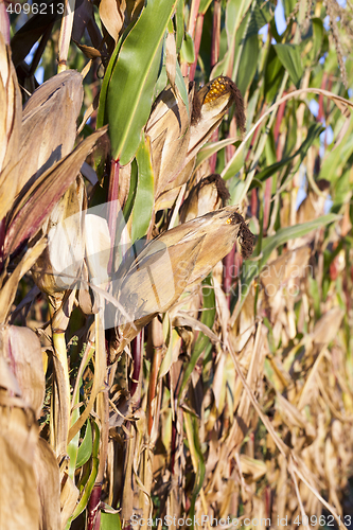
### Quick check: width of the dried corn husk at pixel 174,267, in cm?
7.5 centimeters.

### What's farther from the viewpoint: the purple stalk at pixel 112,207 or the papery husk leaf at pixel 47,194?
The purple stalk.

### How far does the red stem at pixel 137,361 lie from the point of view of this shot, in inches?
28.9 inches.

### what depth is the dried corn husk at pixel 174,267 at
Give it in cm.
64.4 centimeters.

